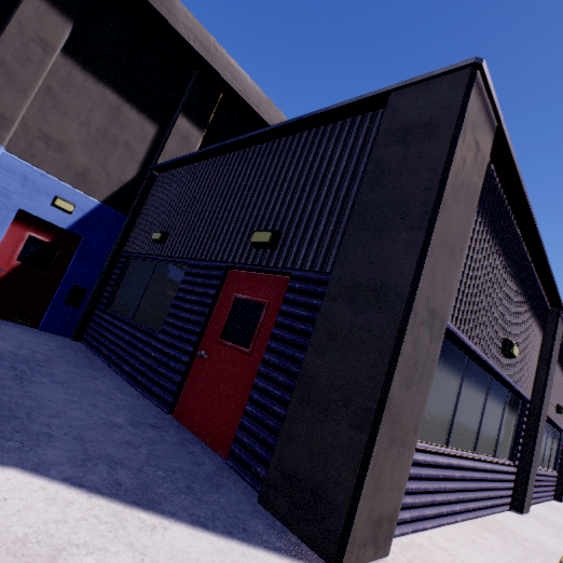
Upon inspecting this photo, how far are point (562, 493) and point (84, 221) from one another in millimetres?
19017

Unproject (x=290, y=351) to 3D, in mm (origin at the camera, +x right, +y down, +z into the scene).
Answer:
(98, 832, 4180)

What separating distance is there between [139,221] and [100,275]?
5.76ft

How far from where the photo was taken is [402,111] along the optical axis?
166 inches

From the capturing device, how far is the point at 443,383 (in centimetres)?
501

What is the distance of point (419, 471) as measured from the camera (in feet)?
14.3

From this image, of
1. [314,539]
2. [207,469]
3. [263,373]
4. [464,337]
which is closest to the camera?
[314,539]

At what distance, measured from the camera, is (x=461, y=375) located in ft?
18.0

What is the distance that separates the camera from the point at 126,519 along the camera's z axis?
2.41 meters

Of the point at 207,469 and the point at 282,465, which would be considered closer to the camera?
the point at 282,465

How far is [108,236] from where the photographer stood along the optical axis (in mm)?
8907

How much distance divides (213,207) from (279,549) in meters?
5.49

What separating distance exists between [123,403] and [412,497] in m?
4.01

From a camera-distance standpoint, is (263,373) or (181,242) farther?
(181,242)

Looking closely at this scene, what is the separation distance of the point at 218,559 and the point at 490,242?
5.31 meters

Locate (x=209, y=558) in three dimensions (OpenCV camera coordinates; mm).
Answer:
(-497, 1892, 2370)

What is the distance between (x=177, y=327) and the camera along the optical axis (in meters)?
5.93

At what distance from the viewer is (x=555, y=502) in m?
13.6

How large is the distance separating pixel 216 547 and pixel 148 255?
648cm

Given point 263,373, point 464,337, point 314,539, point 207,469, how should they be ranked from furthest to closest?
point 464,337
point 263,373
point 207,469
point 314,539

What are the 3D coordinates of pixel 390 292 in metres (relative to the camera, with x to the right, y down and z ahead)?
(1.04, 0.11, 3.42)

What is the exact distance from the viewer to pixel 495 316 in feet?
19.8

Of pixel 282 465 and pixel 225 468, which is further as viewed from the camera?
pixel 225 468
